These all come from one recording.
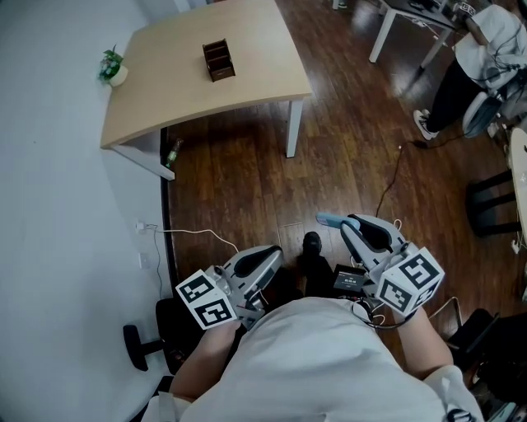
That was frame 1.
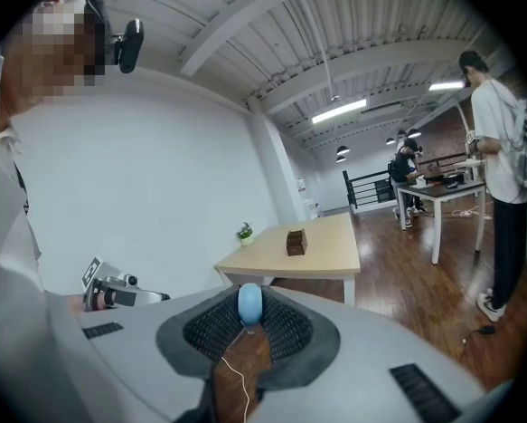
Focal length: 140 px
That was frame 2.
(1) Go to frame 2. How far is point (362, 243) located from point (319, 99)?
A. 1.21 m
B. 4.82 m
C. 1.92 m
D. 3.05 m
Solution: D
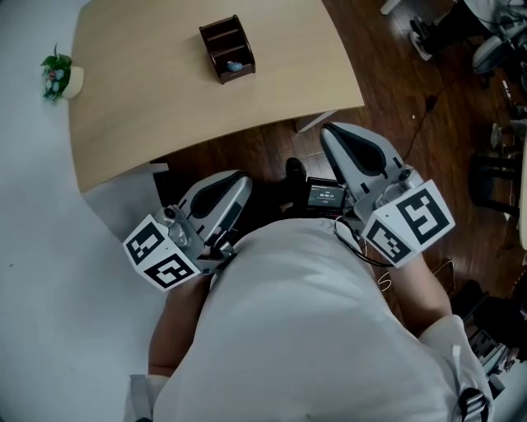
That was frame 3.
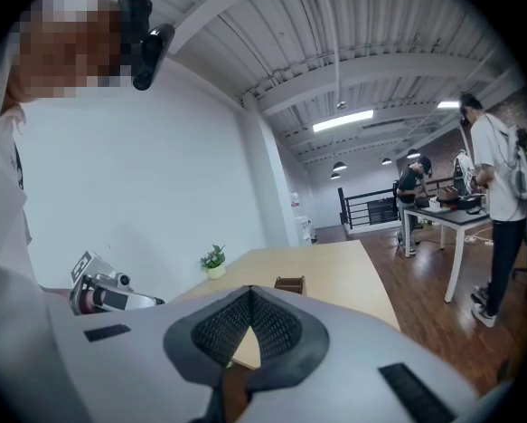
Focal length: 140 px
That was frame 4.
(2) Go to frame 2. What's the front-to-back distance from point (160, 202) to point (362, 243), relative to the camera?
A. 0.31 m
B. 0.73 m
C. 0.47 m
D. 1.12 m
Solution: D
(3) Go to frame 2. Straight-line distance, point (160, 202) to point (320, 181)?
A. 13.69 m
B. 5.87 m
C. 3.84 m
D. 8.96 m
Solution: B
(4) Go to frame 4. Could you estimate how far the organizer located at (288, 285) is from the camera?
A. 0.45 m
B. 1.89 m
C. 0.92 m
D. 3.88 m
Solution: A
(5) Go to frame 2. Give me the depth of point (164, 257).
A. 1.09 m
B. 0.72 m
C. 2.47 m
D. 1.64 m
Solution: B
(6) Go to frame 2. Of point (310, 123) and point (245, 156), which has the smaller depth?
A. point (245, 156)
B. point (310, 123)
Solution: A
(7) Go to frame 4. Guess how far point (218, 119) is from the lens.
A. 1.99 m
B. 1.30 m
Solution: B
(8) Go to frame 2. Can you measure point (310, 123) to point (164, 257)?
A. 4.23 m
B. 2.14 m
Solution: A
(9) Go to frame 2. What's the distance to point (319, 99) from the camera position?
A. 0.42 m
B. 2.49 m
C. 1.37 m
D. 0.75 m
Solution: B
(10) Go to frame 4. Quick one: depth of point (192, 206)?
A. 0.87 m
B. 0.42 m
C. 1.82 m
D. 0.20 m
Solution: A
